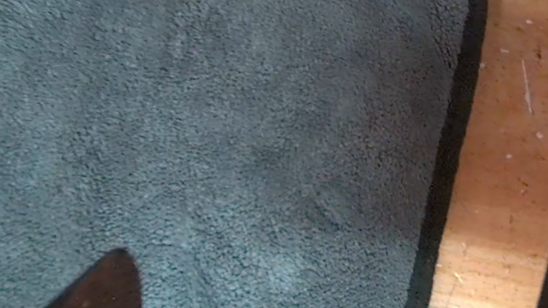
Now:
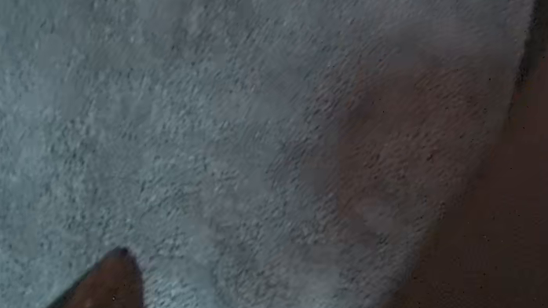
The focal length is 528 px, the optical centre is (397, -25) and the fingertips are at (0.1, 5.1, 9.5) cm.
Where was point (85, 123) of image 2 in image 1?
[89, 135]
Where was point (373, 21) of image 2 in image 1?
[329, 42]
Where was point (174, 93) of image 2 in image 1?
[162, 108]
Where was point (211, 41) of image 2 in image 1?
[193, 63]
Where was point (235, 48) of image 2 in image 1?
[213, 68]
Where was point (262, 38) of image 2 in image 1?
[235, 59]
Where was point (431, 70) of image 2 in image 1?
[379, 82]
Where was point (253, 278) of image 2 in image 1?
[230, 260]
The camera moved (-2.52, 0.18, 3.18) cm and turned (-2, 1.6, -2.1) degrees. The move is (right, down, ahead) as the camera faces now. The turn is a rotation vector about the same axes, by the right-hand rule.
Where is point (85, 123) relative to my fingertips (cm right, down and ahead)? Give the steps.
Same point in image 1: (89, 135)
Lens distortion: small
Without the rotation = (89, 135) rotated by (2, -1.6, 2.1) degrees = (67, 106)
Parallax in x = 67 - 85 = -18 px
Pixels from centre = 67 - 397 = -330 px
Depth = (focal length * move right - pixels from centre * move ahead) / parallax = (528 * (-2.52) - (-330) * 3.18) / (-18) = (-1330.56 - (-1049.4)) / (-18) = -281.16 / (-18) = 15.6 cm
Right of the camera ≈ -9.2 cm
Down from the camera ≈ 4.1 cm
Offset = (right, down, depth) - fingertips = (-9.2, 4.1, 15.6) - (0.1, 5.1, 9.5) = (-9.3, -1.0, 6.1) cm
Between the fingers? no
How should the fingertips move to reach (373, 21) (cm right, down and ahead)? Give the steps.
Same point in image 1: (329, 42)
Lens distortion: small
Without the rotation = (329, 42) rotated by (2, -1.6, 2.1) degrees = (312, 21)
Parallax in x = 312 - 373 = -61 px
Pixels from centre = 312 - 397 = -85 px
Depth = (focal length * move right - pixels from centre * move ahead) / parallax = (528 * (-2.52) - (-85) * 3.18) / (-61) = (-1330.56 - (-270.3)) / (-61) = -1060.26 / (-61) = 17.4 cm
Right of the camera = (x - centre x) * depth / focal length = (373 - 397) * 17.4 / 528 = -0.8 cm
Down from the camera = (y - centre y) * depth / focal length = (21 - (-25)) * 17.4 / 528 = 1.5 cm
Offset = (right, down, depth) - fingertips = (-0.8, 1.5, 17.4) - (0.1, 5.1, 9.5) = (-0.9, -3.6, 7.9) cm
Between the fingers? no
